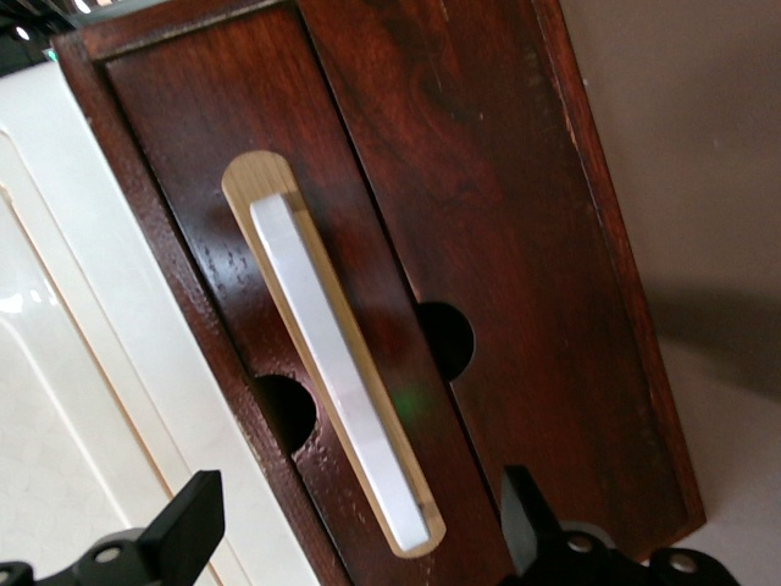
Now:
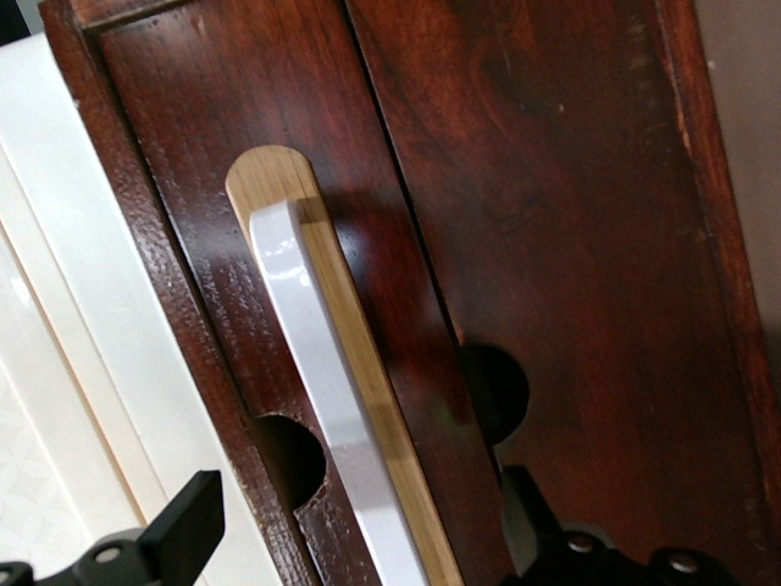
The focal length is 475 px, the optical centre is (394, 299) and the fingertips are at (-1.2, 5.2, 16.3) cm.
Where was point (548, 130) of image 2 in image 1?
[473, 132]
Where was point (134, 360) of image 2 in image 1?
[147, 336]
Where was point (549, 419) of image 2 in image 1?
[491, 357]
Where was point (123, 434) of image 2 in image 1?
[139, 400]
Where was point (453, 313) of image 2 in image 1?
[410, 277]
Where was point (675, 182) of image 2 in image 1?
[567, 169]
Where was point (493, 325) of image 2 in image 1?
[442, 285]
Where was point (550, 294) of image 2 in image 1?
[484, 259]
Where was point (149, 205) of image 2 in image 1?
[155, 204]
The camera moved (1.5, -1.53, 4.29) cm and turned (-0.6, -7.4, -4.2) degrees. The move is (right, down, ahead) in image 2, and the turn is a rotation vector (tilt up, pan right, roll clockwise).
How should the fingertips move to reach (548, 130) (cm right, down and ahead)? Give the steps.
In image 1: (473, 132)
Lens distortion: small
Without the rotation = (473, 132) rotated by (0.6, 7.4, 4.2) degrees = (551, 130)
Parallax in x = 551 - 548 = 3 px, too small to triangulate
Depth by eye ≈ 16.2 cm
Right of the camera = (x - centre x) · depth / focal length = (548 - 394) · 16.2 / 475 = 5.3 cm
Down from the camera = (y - centre y) · depth / focal length = (130 - 299) · 16.2 / 475 = -5.8 cm
Offset = (right, down, depth) - fingertips = (5.3, -5.8, 16.2) - (-1.2, 5.2, 16.3) = (6.5, -11.0, -0.1) cm
Would the fingertips close on that exact spot? no
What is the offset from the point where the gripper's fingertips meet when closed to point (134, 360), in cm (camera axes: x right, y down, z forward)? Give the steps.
In image 1: (147, 336)
Lens distortion: small
Without the rotation = (147, 336) rotated by (0.6, 7.4, 4.2) degrees = (219, 314)
Parallax in x = 219 - 134 = 85 px
Pixels from centre = 219 - 394 = -175 px
Depth = (focal length · move right - pixels from centre · move ahead) / parallax = (475 · 1.5 - (-175) · 4.29) / 85 = (712.5 - (-750.75)) / 85 = 1463.25 / 85 = 17.2 cm
Right of the camera = (x - centre x) · depth / focal length = (134 - 394) · 17.2 / 475 = -9.4 cm
Down from the camera = (y - centre y) · depth / focal length = (360 - 299) · 17.2 / 475 = 2.2 cm
Offset = (right, down, depth) - fingertips = (-9.4, 2.2, 17.2) - (-1.2, 5.2, 16.3) = (-8.2, -3.0, 0.9) cm
Would the fingertips close on that exact spot? no
